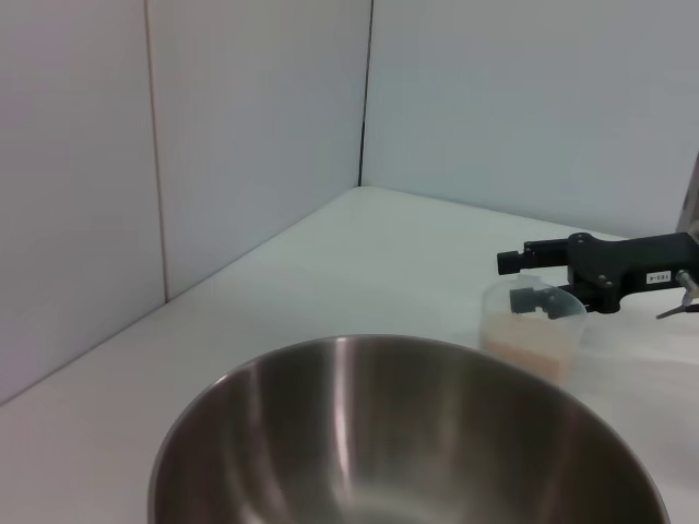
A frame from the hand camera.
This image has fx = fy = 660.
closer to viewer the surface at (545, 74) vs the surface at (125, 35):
The surface at (125, 35)
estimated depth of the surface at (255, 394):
361mm
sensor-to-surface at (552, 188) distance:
809mm
